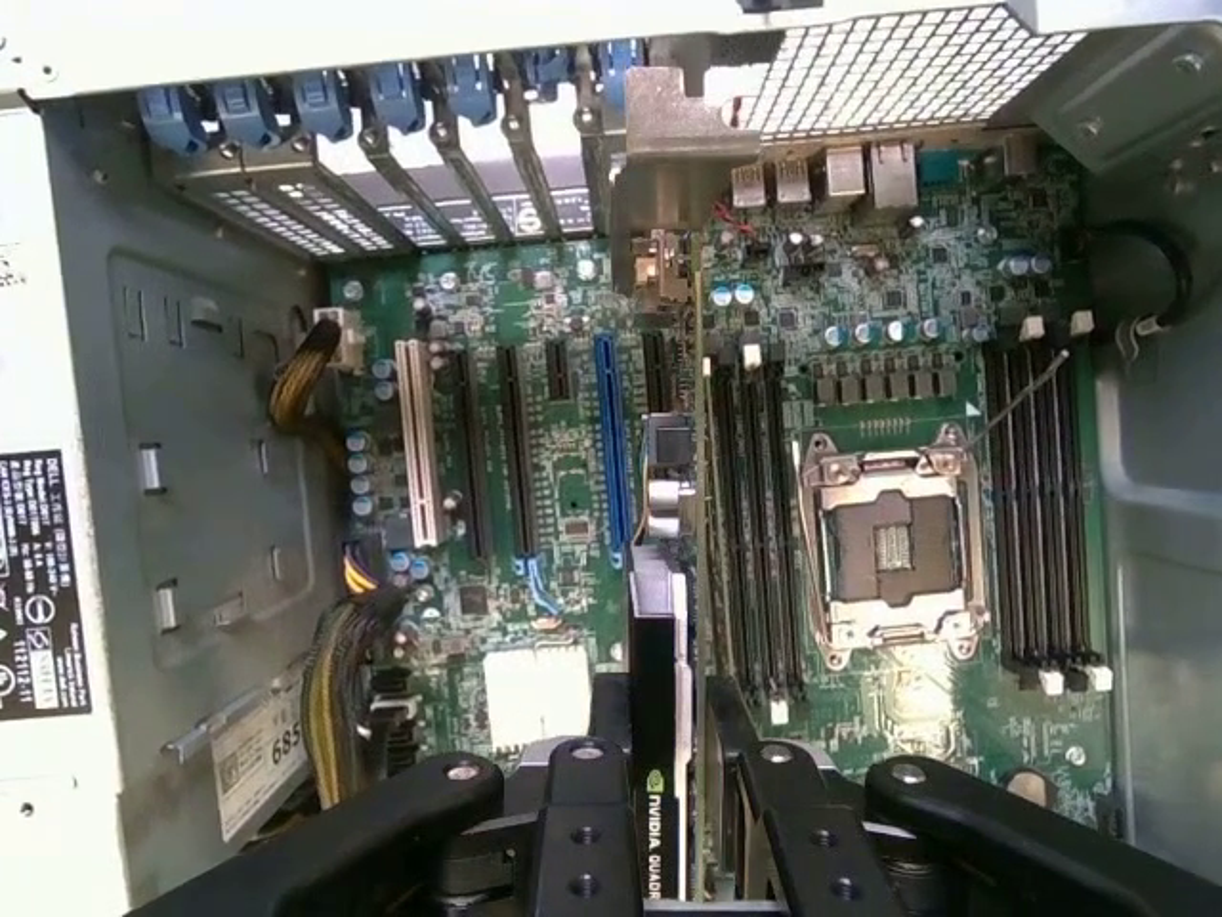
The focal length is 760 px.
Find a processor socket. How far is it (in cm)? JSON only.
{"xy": [892, 533], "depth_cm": 32.1}
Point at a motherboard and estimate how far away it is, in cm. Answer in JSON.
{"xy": [909, 583], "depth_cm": 32.1}
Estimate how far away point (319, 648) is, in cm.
24.7
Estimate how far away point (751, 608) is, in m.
0.324
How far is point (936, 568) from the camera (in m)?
0.321
